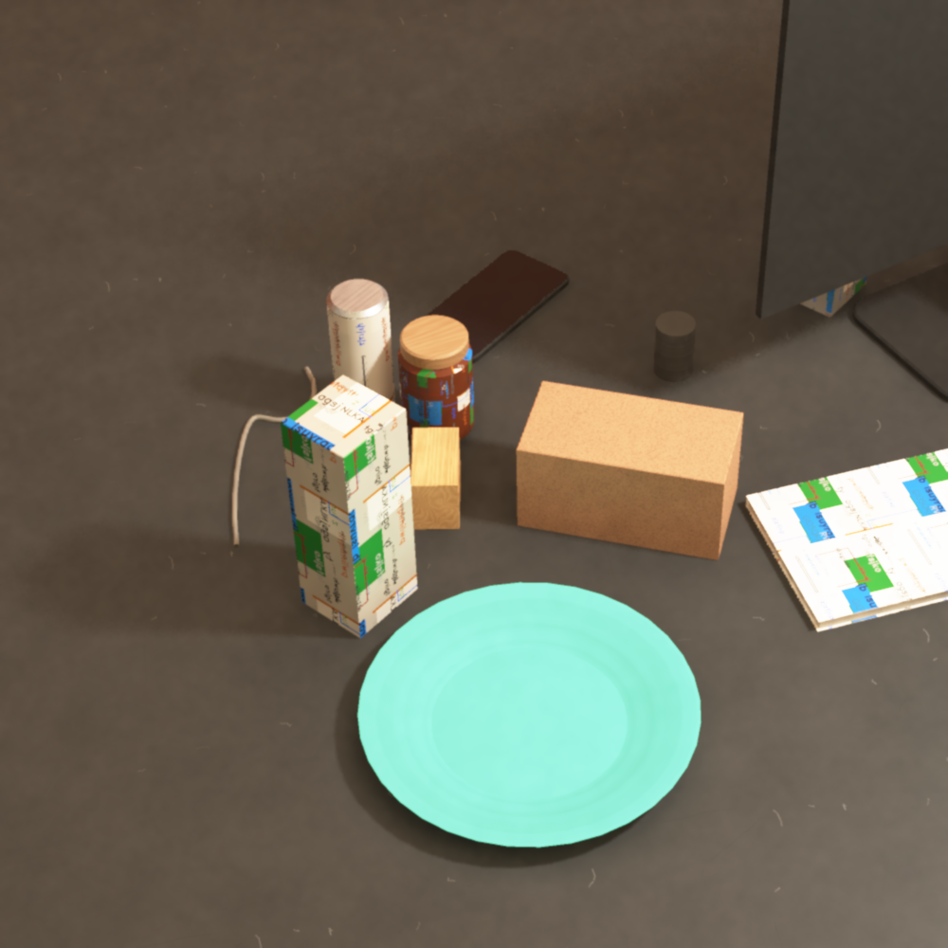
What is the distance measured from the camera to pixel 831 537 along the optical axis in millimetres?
1708

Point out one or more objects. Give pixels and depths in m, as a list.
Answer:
- phone (501, 299): 1.955 m

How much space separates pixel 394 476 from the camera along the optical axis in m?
1.59

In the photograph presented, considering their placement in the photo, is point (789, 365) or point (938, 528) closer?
point (938, 528)

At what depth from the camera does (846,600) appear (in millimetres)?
1656

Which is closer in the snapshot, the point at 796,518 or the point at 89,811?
the point at 89,811

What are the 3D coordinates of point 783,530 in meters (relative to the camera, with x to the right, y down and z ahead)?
(0.259, 0.047, 1.715)

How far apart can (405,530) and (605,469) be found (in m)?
0.17

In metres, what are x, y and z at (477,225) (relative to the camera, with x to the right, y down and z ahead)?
(0.003, -0.249, 2.055)

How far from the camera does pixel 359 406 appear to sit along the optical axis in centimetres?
156.0

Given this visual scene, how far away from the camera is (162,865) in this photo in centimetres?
149.8

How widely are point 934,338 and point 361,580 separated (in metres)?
0.62

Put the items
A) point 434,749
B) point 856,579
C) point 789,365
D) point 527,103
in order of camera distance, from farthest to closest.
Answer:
point 527,103 > point 789,365 > point 856,579 > point 434,749

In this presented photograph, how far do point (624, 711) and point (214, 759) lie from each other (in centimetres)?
31.7

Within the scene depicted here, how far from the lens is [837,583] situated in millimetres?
1670

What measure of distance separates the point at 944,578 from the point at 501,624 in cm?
36.4

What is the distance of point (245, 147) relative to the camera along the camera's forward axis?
2165 mm

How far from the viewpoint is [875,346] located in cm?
190.3
